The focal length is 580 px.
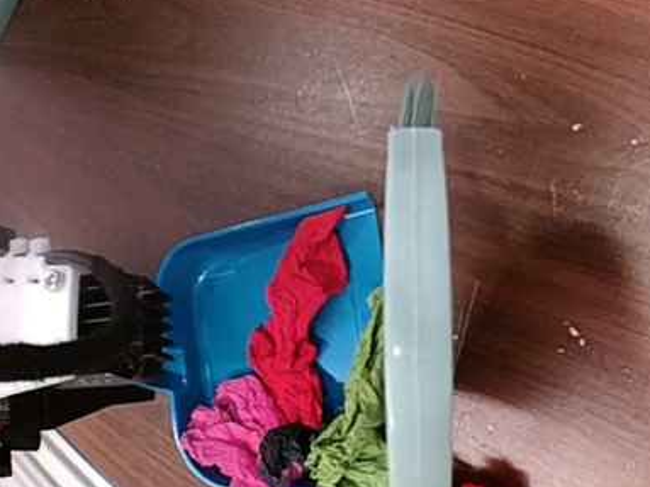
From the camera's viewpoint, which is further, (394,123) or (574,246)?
(394,123)

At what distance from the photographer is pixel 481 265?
0.693ft

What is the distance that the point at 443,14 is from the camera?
0.724ft

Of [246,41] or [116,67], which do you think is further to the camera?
[116,67]

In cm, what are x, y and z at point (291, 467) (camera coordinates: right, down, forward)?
(-1.6, 9.3, 22.8)

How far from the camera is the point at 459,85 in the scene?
21.7cm

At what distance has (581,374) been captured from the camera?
19.1 centimetres

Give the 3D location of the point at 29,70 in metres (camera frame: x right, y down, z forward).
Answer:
(-0.226, -0.129, 0.385)

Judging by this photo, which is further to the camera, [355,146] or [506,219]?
[355,146]

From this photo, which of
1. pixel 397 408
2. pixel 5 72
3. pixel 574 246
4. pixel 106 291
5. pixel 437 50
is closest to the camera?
pixel 397 408

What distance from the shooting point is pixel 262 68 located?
0.267m

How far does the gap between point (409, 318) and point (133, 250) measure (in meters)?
0.259

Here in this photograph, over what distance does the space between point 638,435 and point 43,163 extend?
1.252 feet

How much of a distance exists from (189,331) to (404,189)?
206mm

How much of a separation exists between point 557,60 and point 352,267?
117 mm

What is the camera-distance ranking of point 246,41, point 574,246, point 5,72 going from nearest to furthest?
1. point 574,246
2. point 246,41
3. point 5,72

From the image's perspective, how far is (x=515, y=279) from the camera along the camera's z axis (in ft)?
0.671

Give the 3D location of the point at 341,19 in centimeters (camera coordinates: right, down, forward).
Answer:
(0.6, -10.0, 24.5)

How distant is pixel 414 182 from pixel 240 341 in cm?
19.0

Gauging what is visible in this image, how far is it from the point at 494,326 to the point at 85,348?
5.66 inches

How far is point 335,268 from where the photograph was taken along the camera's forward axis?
9.41 inches

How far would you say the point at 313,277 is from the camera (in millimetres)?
238

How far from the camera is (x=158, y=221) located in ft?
0.986
